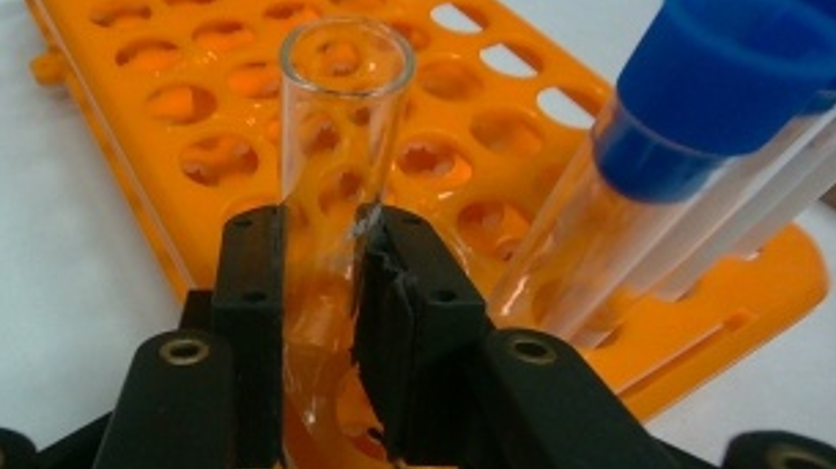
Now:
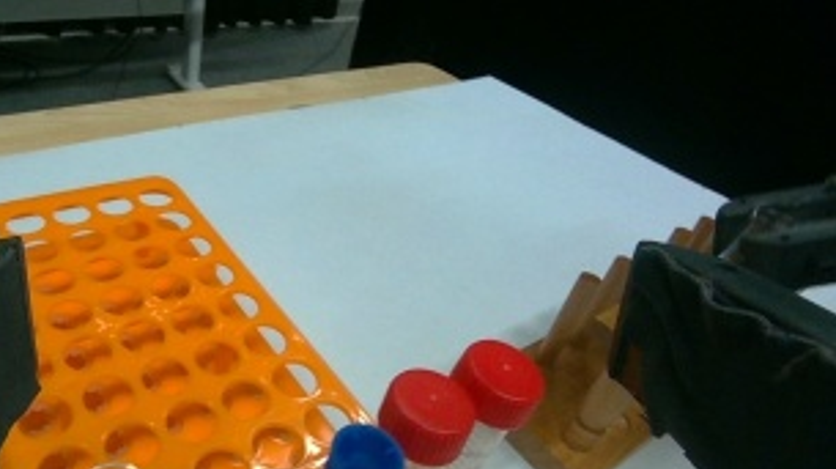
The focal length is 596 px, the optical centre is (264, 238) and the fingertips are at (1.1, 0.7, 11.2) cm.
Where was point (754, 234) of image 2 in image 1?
out of view
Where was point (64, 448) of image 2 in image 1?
[220, 135]
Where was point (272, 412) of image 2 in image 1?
[491, 93]
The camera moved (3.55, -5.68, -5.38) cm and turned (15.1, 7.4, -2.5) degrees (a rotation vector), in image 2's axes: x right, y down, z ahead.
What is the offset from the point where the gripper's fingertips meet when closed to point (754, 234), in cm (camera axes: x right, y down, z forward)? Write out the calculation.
In image 1: out of view, so can't triangulate
Depth ≈ 21.1 cm
Right of the camera ≈ 17.6 cm
Down from the camera ≈ -0.1 cm
From the fingertips = (right, down, depth) - fingertips = (17.6, -0.1, 21.1) - (1.1, 0.7, 11.2) = (16.5, -0.8, 9.9) cm
Between the fingers? no
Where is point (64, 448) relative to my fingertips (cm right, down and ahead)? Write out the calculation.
In image 1: (220, 135)
Lens distortion: small
With the camera's turn undone = (220, 135) rotated by (-15.1, -7.4, 2.5) degrees = (143, 289)
Parallax in y = 289 - 448 = -159 px
Pixels from centre = 289 - 238 = 51 px
Depth = (focal length × move down - pixels from centre × move ahead) / parallax = (596 × (-5.68) - 51 × (-5.38)) / (-159) = (-3385.28 - (-274.38)) / (-159) = -3110.9 / (-159) = 19.6 cm
Right of the camera = (x - centre x) × depth / focal length = (64 - 264) × 19.6 / 596 = -6.6 cm
Down from the camera = (y - centre y) × depth / focal length = (448 - 238) × 19.6 / 596 = 6.9 cm
From the fingertips = (right, down, depth) - fingertips = (-6.6, 6.9, 19.6) - (1.1, 0.7, 11.2) = (-7.7, 6.2, 8.4) cm
Between the fingers? no
